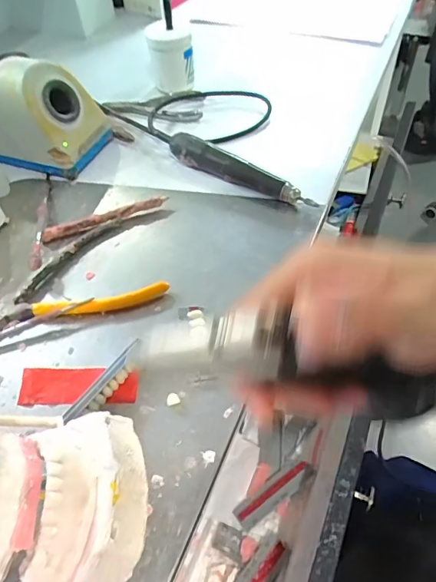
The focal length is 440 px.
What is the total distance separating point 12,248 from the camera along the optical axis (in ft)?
1.322

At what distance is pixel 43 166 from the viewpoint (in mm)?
458

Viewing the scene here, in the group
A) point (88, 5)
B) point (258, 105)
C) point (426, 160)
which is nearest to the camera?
point (258, 105)

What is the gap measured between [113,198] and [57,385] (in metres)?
0.203

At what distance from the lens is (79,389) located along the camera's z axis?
1.008 ft

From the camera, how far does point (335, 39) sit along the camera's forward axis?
24.90 inches

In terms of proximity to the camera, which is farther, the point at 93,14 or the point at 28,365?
the point at 93,14

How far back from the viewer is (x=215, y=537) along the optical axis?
15.54 inches

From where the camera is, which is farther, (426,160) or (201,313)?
(426,160)

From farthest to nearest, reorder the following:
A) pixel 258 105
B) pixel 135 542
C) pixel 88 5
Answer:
pixel 88 5 → pixel 258 105 → pixel 135 542

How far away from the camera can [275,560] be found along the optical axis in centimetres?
37.5

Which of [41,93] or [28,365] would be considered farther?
[41,93]

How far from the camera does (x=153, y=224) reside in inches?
15.99

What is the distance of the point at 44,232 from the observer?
397mm

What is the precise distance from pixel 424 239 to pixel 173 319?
148.9 centimetres

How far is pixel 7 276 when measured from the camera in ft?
1.251

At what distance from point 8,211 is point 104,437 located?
0.314 m

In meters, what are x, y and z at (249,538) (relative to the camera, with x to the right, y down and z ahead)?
(0.028, 0.221, 0.391)

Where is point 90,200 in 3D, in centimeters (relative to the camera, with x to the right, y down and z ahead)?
(-13.1, -9.3, 44.9)

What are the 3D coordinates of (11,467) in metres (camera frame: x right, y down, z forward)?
(-0.081, 0.069, 0.172)

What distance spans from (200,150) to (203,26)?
47.5 centimetres

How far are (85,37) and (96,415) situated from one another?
679 millimetres

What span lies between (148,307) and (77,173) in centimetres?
19.9
